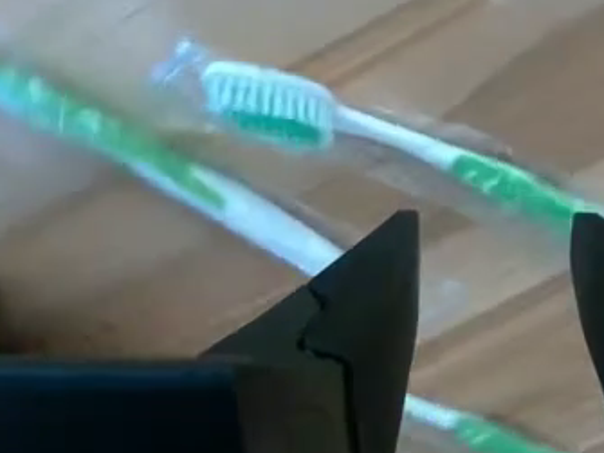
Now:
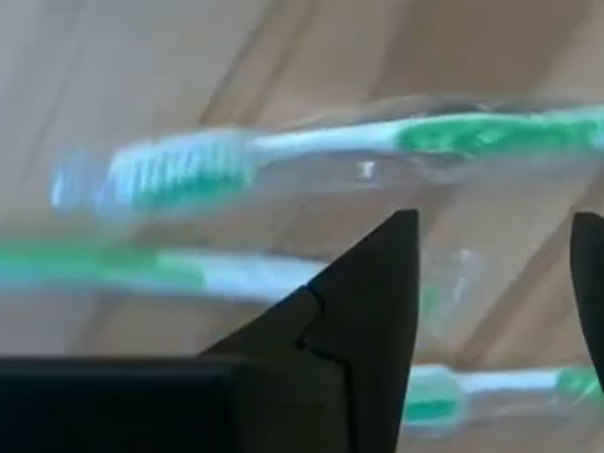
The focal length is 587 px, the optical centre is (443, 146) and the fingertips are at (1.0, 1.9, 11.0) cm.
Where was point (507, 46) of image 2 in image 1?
[571, 130]
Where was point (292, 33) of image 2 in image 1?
[417, 33]
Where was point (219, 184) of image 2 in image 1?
[301, 134]
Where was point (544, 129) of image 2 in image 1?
[564, 209]
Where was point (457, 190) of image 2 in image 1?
[473, 225]
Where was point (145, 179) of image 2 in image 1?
[240, 99]
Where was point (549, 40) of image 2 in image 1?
[603, 141]
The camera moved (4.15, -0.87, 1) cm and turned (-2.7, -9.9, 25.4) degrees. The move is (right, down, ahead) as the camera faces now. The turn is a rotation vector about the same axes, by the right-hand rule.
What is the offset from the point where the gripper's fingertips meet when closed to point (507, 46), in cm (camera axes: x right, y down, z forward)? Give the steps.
In image 1: (571, 130)
Lens distortion: small
Without the rotation = (571, 130) rotated by (2.7, 9.9, -25.4) degrees = (653, 22)
Parallax in x = 653 - 507 = 146 px
Pixels from centre = 653 - 443 = 210 px
Depth = (focal length * move right - pixels from centre * move ahead) / parallax = (587 * 4.15 - 210 * 1) / 146 = (2436.05 - 210) / 146 = 2226.05 / 146 = 15.2 cm
Right of the camera = (x - centre x) * depth / focal length = (507 - 443) * 15.2 / 587 = 1.7 cm
Down from the camera = (y - centre y) * depth / focal length = (46 - 146) * 15.2 / 587 = -2.6 cm
Offset = (right, down, depth) - fingertips = (1.7, -2.6, 15.2) - (1.0, 1.9, 11.0) = (0.7, -4.5, 4.2) cm
Would closing now pinch that exact spot? no
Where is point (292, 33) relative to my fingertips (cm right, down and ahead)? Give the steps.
In image 1: (417, 33)
Lens distortion: small
Without the rotation = (417, 33) rotated by (2.7, 9.9, -25.4) degrees = (463, 5)
Parallax in x = 463 - 292 = 171 px
Pixels from centre = 463 - 443 = 20 px
Depth = (focal length * move right - pixels from centre * move ahead) / parallax = (587 * 4.15 - 20 * 1) / 171 = (2436.05 - 20) / 171 = 2416.05 / 171 = 14.1 cm
Right of the camera = (x - centre x) * depth / focal length = (292 - 443) * 14.1 / 587 = -3.6 cm
Down from the camera = (y - centre y) * depth / focal length = (33 - 146) * 14.1 / 587 = -2.7 cm
Offset = (right, down, depth) - fingertips = (-3.6, -2.7, 14.1) - (1.0, 1.9, 11.0) = (-4.6, -4.6, 3.1) cm
Would closing now pinch that exact spot? no
